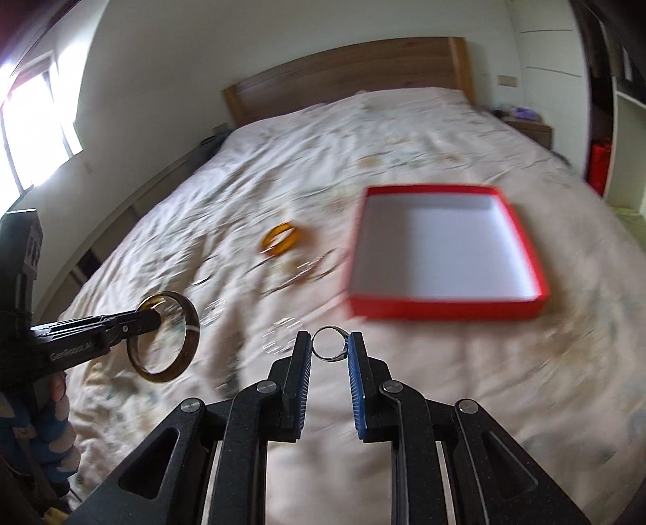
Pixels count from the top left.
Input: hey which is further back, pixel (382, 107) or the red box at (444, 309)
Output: pixel (382, 107)
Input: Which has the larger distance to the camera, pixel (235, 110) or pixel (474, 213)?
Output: pixel (235, 110)
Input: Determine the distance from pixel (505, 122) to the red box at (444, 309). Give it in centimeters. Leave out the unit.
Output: 163.0
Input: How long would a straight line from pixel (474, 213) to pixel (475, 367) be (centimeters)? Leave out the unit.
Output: 23.8
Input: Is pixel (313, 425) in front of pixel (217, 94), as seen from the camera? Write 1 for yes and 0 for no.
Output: 1
